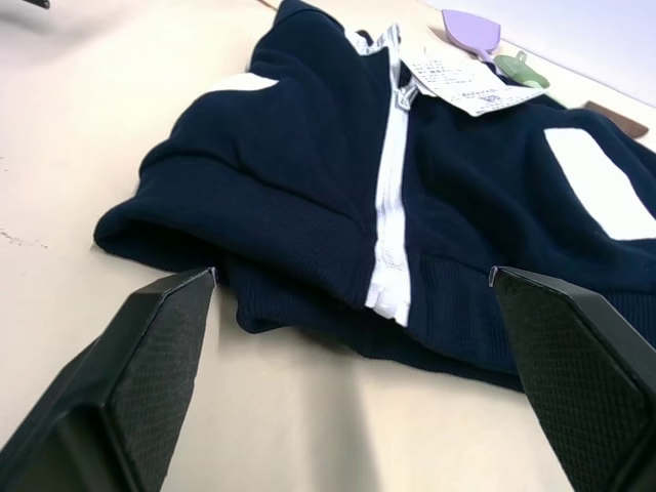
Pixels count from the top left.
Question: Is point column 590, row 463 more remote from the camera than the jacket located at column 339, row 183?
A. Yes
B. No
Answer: B.

